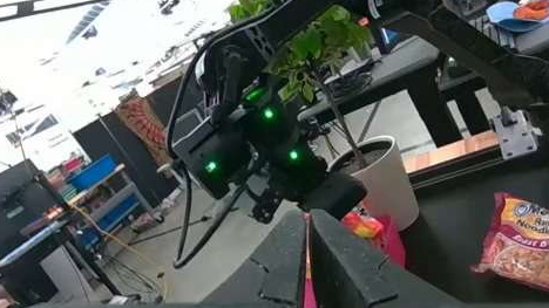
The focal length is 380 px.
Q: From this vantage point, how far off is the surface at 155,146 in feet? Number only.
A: 16.8
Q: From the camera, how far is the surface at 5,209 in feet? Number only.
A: 8.7
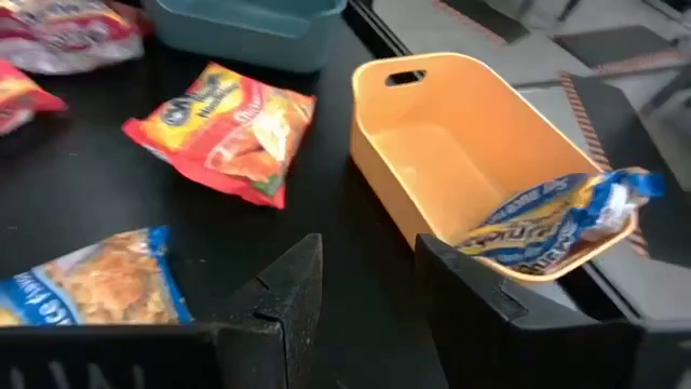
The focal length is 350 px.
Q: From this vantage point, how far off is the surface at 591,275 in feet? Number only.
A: 0.9
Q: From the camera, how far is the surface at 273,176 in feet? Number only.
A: 0.9
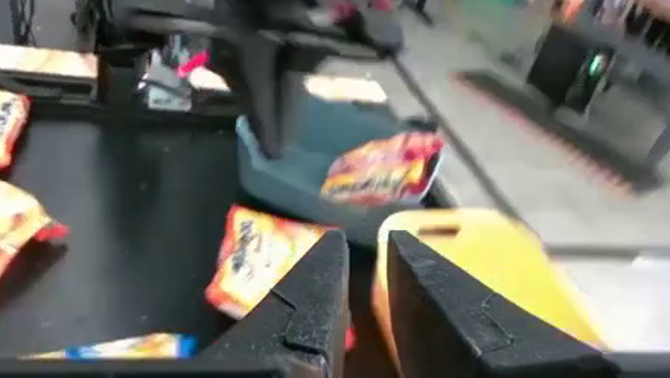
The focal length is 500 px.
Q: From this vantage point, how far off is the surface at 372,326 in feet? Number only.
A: 1.4
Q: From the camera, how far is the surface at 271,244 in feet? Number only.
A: 1.4
